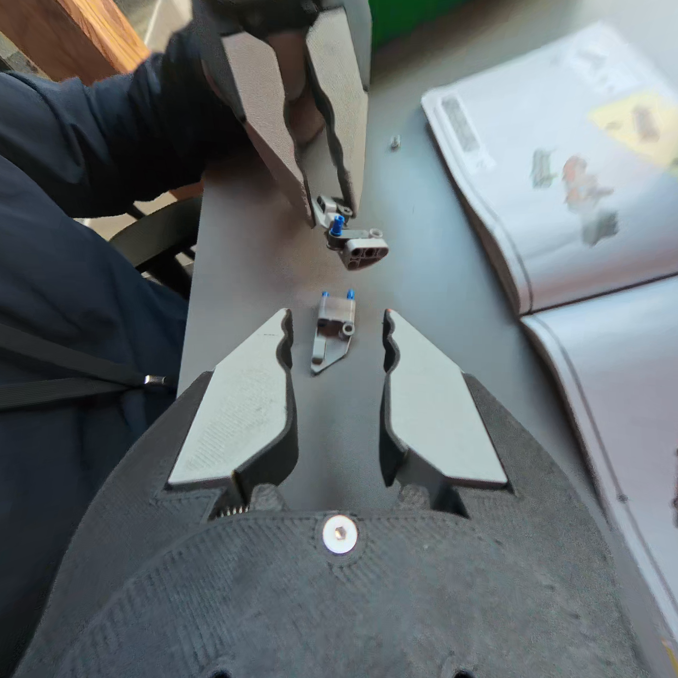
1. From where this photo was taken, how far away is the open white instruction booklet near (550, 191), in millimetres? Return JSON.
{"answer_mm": 161}
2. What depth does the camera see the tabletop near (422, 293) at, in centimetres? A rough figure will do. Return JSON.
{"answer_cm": 18}
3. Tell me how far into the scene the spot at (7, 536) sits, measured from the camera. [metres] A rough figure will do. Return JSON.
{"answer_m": 0.18}
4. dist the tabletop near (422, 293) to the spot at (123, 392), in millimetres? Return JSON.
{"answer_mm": 260}
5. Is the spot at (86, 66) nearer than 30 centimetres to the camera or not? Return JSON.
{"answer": false}
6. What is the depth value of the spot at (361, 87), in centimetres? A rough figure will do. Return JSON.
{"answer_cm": 16}
